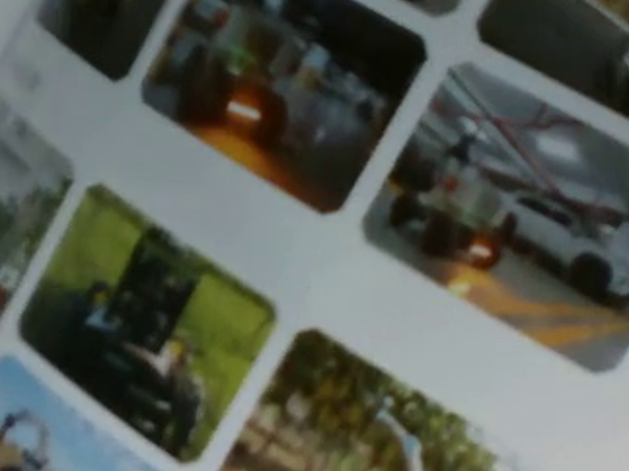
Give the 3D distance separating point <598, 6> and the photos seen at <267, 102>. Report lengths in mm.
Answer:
47 mm
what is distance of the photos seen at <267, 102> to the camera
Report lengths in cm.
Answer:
16.8 cm
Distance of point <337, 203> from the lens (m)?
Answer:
0.163 m
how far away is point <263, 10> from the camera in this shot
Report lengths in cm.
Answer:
17.0 cm
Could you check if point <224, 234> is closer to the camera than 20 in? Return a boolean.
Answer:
true
